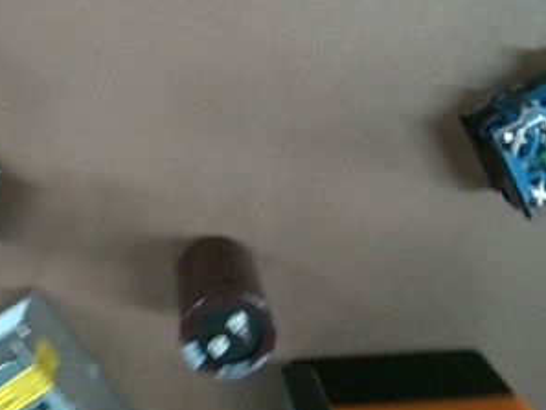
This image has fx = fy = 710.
Operator: How far away does the point at x=223, y=309 sit from the point where this was shot? Round it. Tell me briefly.
Robot: 21cm or so.
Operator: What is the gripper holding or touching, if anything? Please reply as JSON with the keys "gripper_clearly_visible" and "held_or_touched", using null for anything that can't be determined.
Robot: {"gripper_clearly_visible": false, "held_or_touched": null}
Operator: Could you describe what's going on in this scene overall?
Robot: Several objects are spread out on a plain brownish-grey surface. A dark brown cylinder with two shiny metallic spots on its end is near the lower middle, with a grey item with a yellow strip at the lower left and a black and orange object along the bottom edge. A blue item with a black side and a cluttered, multicoloured face is partly visible at the right.
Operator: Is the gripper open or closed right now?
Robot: I can't tell, because no gripper fingers can be clearly made out in the photo.
Operator: What's the range from the camera to the surface at x=353, y=24? Round it. Answer in a sentence.
Robot: Its depth is about 24cm.
Operator: Please report the distance between the lens and the surface at x=493, y=129. Round it. Answer in a sentence.
Robot: It's roughly 23cm from the lens.
